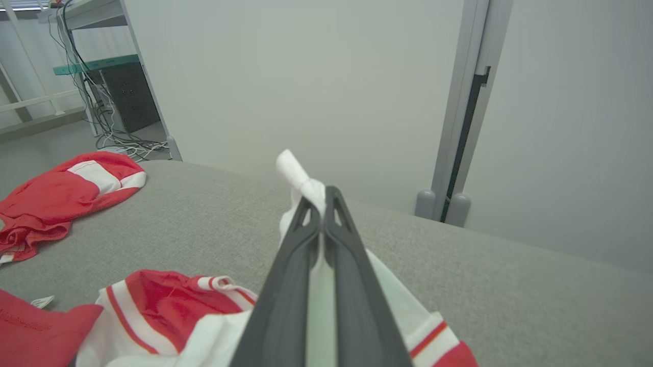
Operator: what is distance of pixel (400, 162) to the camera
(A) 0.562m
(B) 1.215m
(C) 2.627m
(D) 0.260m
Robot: A
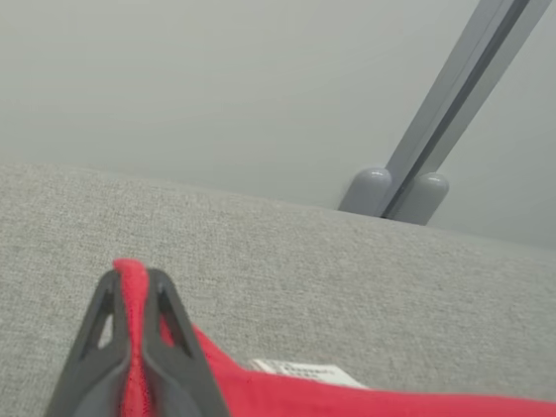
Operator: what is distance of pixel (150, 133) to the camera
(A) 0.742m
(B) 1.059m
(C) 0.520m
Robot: C
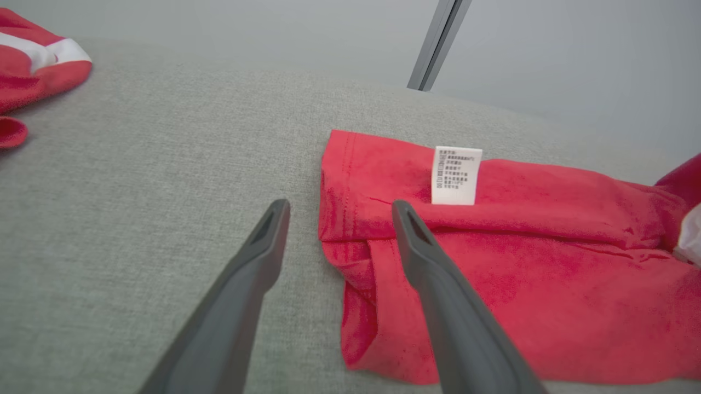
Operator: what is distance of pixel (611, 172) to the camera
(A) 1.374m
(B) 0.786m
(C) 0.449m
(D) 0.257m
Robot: D
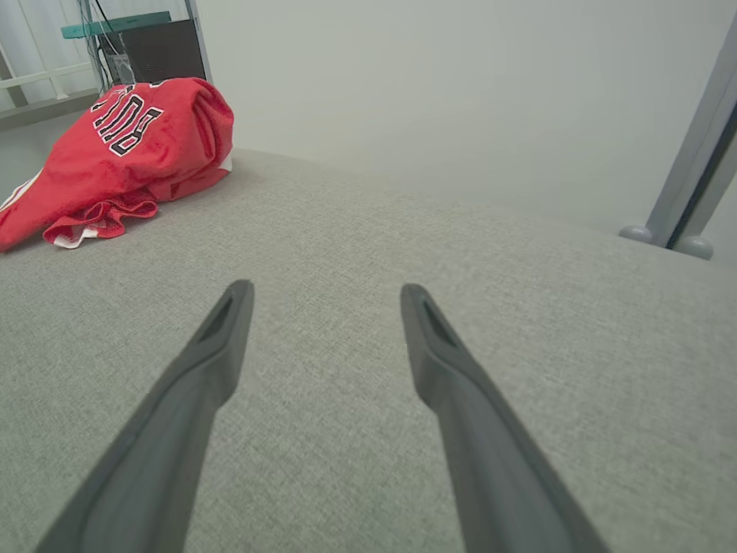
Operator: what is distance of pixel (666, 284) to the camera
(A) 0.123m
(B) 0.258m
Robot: B
